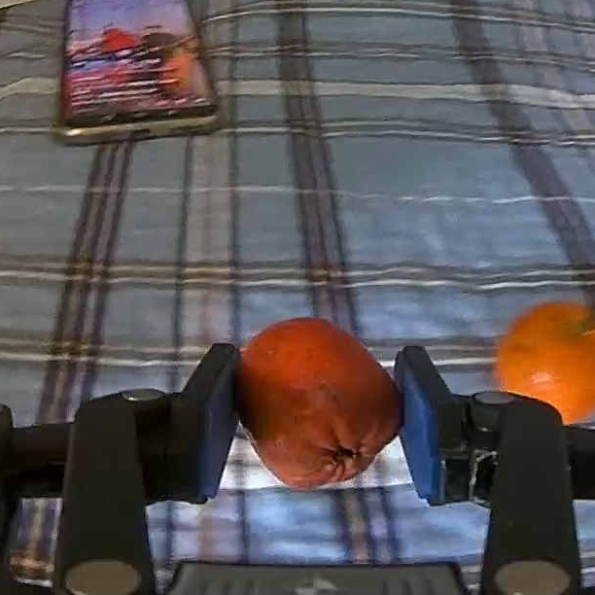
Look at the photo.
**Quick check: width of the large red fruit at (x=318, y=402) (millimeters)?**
About 29 mm, judging by the image.

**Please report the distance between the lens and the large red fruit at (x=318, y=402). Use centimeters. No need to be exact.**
I'd estimate 13 cm.

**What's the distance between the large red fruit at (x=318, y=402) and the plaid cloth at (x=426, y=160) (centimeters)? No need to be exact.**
I get 21 cm.

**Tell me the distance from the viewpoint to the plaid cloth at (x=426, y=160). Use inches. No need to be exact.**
I'd estimate 13 in.

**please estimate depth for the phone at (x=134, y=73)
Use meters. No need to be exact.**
It's 0.36 m away.

